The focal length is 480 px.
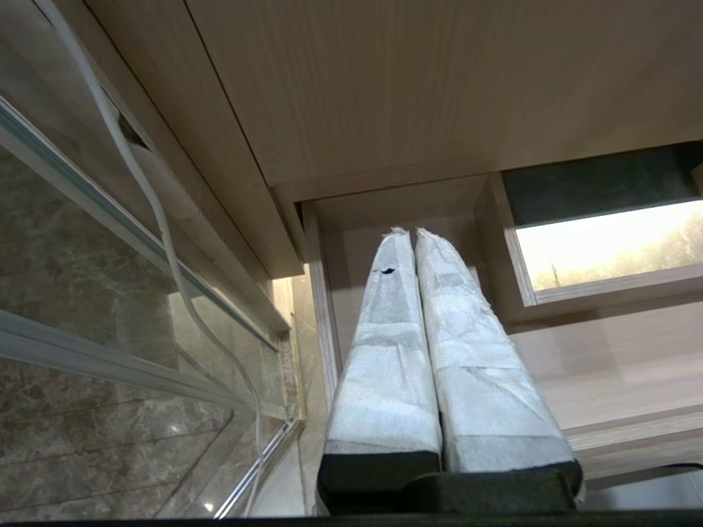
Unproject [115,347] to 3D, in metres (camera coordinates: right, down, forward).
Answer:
(-0.169, 0.060, 0.339)

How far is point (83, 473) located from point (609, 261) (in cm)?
100.7

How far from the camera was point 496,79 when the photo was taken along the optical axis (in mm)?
418

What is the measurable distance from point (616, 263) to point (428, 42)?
21.63 inches

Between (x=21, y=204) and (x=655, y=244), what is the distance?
0.826m

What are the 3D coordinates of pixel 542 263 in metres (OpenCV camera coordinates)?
(0.308, 0.001, 0.746)

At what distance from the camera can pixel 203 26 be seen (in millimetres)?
325

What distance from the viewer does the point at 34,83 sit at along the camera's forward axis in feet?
0.916

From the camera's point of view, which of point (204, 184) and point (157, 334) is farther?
point (204, 184)

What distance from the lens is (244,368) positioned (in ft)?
2.194

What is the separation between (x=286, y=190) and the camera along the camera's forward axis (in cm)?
57.3

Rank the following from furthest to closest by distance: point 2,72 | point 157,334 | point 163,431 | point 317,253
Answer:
1. point 163,431
2. point 317,253
3. point 157,334
4. point 2,72

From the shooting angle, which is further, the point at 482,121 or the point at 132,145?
the point at 482,121

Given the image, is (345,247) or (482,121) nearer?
(482,121)

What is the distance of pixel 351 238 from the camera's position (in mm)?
769

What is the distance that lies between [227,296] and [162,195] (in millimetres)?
240

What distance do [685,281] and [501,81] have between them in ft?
1.382

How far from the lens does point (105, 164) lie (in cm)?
34.6

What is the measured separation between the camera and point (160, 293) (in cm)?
44.1

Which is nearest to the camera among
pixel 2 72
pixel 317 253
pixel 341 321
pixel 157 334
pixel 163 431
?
pixel 2 72

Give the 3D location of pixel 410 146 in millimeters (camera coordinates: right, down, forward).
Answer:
(62, -125, 504)

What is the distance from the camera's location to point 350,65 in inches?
14.86

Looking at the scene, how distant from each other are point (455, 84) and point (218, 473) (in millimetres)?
788
